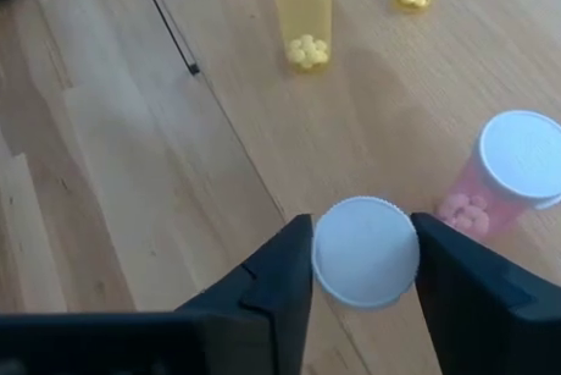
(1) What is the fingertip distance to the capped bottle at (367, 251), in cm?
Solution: 1.7 centimetres
